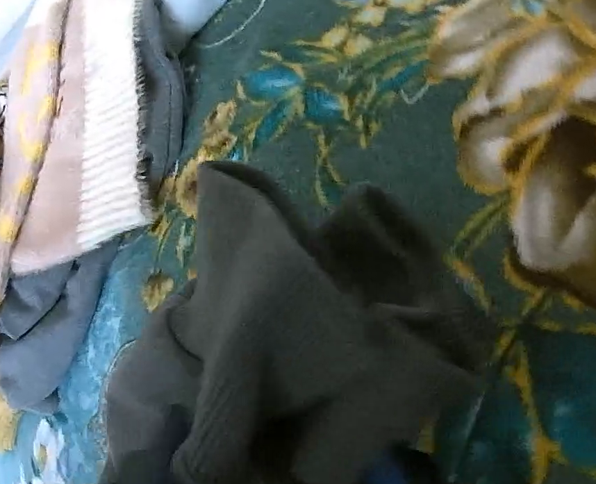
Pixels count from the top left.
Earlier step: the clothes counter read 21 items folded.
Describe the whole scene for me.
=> A crumpled dark grey-brown garment lies on a green and teal blanket with a large floral pattern. At the left are more fabrics, including a pink and cream piece with yellow markings and some grey cloth. Dark, blurry shapes show at the bottom edge.
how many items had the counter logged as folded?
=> 21 items
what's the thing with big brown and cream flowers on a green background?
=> A floral blanket or bedspread
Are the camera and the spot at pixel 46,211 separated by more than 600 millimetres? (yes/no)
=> No.
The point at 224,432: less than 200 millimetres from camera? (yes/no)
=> Yes.
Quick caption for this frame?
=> A rumpled dark garment sits on a floral blanket, with other folded or piled fabrics off to the left.
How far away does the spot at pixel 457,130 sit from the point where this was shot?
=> 148 millimetres.
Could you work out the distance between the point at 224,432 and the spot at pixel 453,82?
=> 148 millimetres.
